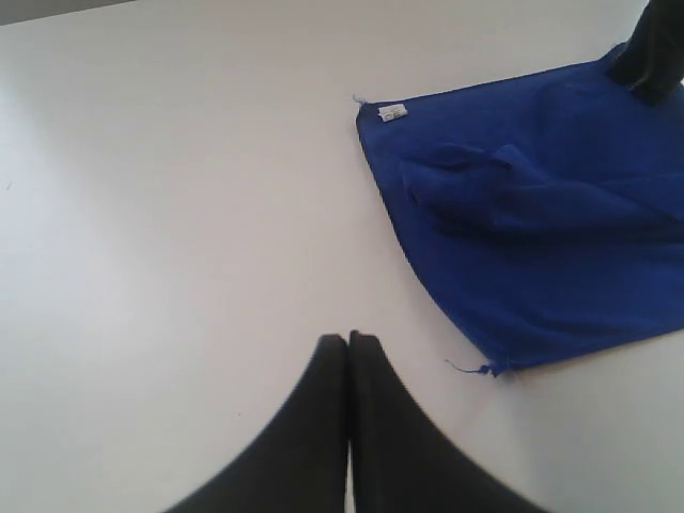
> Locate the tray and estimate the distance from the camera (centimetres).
not in frame
> what depth is pixel x=79, y=263 at
Measure in centimetres.
45.6
> Give a pixel on the towel, and its distance along the optical axis in centimetres.
x=534, y=236, 42.3 centimetres
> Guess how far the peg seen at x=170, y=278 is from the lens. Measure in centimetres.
can't see any peg
